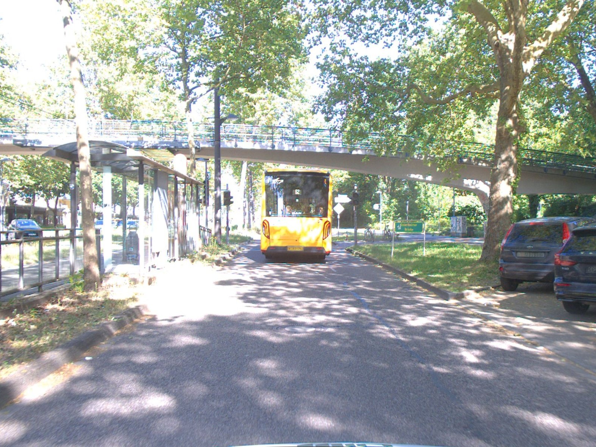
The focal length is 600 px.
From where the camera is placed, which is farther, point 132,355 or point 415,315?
point 415,315

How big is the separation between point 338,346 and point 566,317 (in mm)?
3996

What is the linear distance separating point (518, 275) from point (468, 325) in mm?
3757

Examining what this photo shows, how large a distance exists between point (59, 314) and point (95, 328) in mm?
1278

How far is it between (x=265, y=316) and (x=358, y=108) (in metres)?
17.3

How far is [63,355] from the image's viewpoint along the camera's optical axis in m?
6.29

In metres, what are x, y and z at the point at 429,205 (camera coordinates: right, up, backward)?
(15.48, 2.07, -70.40)

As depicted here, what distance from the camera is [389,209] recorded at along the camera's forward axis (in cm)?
7549

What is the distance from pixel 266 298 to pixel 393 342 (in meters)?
4.66

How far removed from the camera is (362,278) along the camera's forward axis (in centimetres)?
1576

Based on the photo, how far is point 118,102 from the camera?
48117 millimetres

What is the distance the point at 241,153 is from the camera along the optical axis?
3558cm

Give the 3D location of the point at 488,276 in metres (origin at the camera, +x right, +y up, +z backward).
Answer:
(4.51, -1.20, -14.15)

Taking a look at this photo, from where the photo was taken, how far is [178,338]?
7.79 meters

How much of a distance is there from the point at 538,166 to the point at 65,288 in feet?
107

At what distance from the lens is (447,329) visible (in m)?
8.53

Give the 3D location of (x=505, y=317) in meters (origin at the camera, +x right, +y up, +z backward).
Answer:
(3.23, -1.40, -9.29)

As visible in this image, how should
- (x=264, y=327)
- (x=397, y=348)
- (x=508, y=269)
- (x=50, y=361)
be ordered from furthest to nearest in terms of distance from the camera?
(x=508, y=269), (x=264, y=327), (x=397, y=348), (x=50, y=361)

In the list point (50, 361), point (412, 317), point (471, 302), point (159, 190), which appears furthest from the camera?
point (159, 190)

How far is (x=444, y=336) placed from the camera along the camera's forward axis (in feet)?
25.8

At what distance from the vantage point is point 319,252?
2097 centimetres

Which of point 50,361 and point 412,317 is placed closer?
point 50,361

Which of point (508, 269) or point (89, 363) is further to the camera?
point (508, 269)
